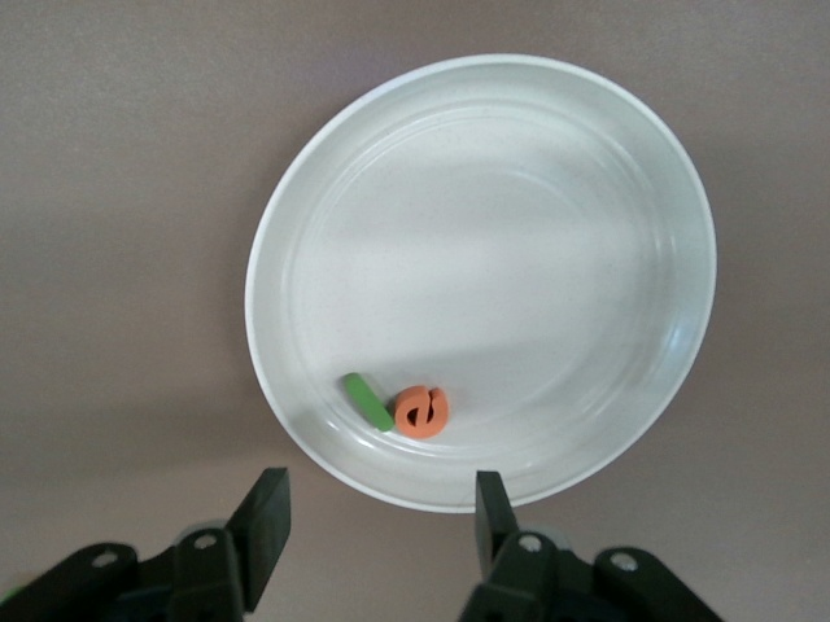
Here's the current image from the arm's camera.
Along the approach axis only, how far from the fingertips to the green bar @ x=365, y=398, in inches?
2.7
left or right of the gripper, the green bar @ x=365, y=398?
left
